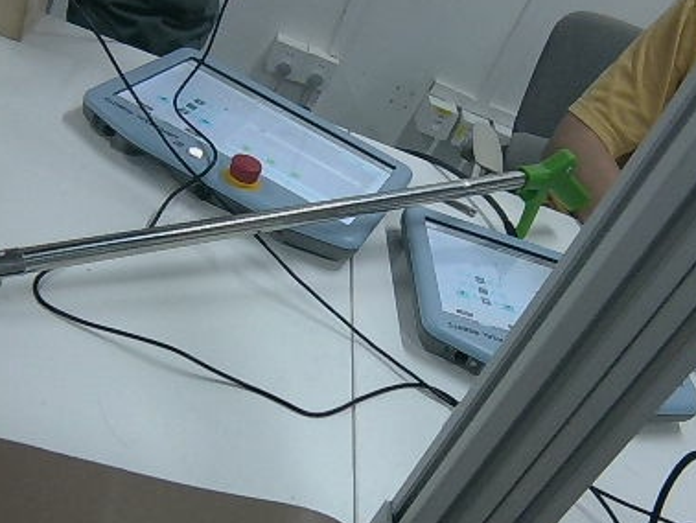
the spot at pixel <142, 153> depth estimate: 82 centimetres.
the spot at pixel <34, 65> depth estimate: 87 centimetres.
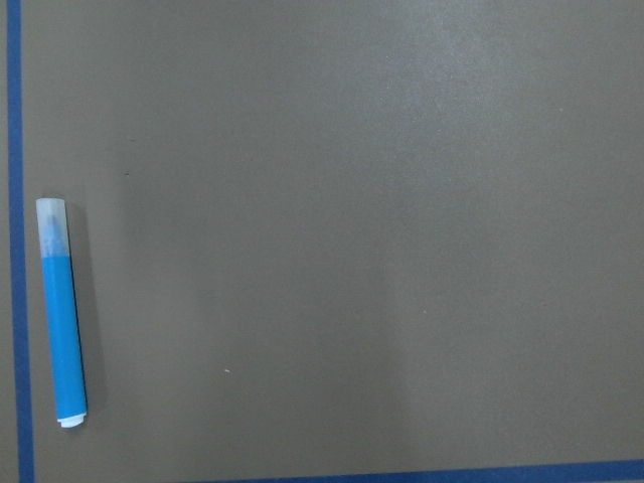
the spot at pixel <86, 102> depth estimate: 29 centimetres.
the spot at pixel <626, 380> depth estimate: 24 centimetres.
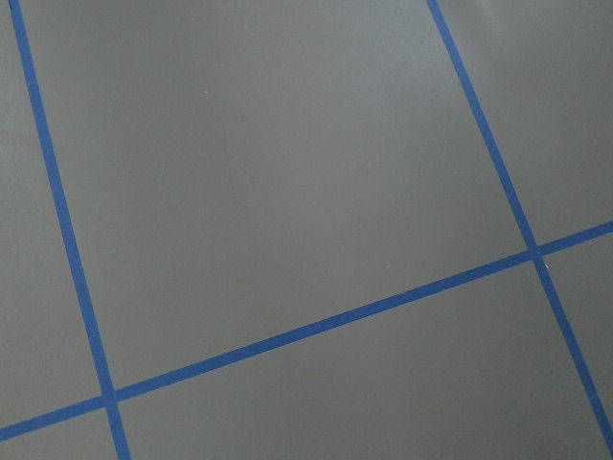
the spot at pixel <83, 80> depth estimate: 42 centimetres.
the spot at pixel <556, 309> depth estimate: 41 centimetres.
